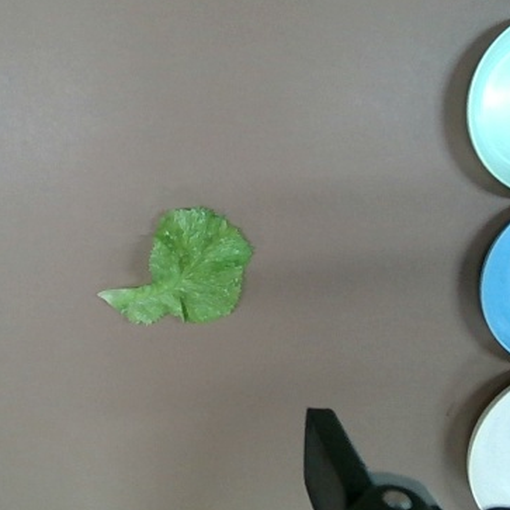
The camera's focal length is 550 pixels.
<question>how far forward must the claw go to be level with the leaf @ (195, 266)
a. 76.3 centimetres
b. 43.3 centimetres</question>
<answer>b.</answer>
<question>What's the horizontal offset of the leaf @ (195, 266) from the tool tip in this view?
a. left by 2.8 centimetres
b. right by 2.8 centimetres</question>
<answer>b.</answer>
